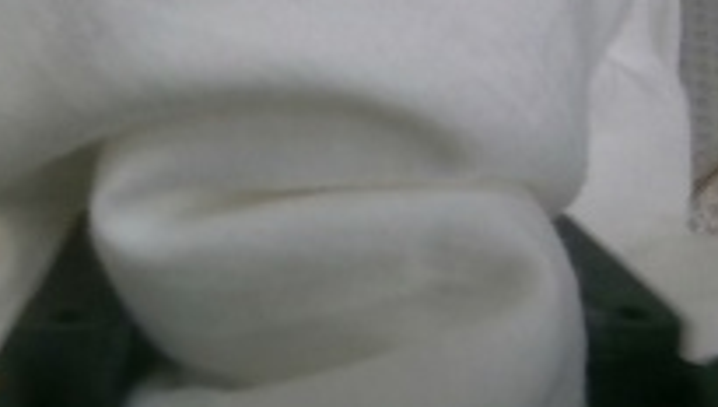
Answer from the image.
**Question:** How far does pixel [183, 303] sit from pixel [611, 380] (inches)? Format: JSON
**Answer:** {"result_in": 1.6}

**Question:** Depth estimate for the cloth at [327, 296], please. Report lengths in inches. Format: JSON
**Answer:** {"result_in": 3.0}

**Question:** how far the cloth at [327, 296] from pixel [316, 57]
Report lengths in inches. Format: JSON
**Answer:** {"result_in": 0.9}

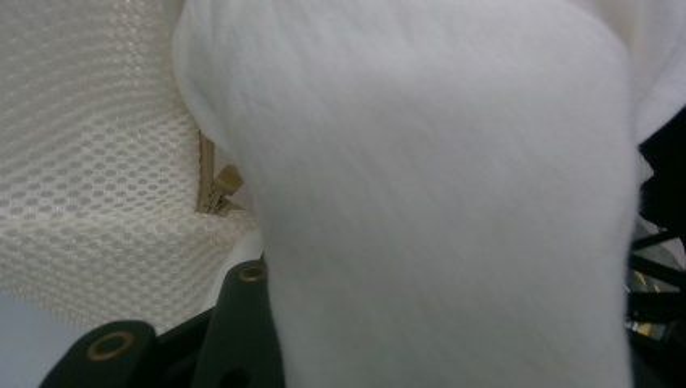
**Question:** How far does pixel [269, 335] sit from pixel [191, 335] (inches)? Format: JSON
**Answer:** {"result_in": 0.7}

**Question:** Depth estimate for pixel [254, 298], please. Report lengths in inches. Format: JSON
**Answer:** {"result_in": 2.8}

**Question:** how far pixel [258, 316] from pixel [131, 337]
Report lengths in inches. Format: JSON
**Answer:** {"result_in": 0.8}

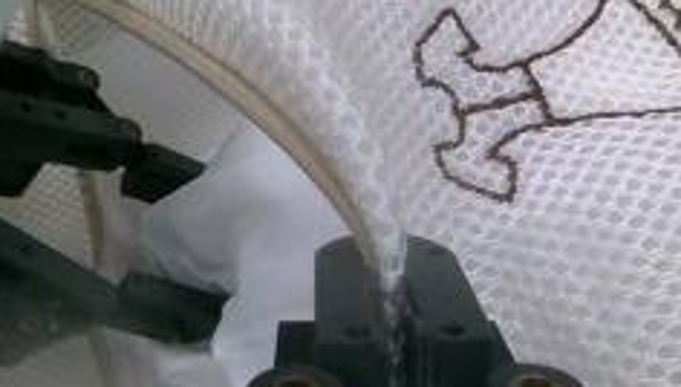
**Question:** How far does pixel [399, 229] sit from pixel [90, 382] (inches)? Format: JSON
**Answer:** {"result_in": 5.8}

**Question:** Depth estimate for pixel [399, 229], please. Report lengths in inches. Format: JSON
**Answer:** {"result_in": 4.0}

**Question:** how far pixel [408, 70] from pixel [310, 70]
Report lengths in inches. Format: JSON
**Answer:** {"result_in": 2.3}

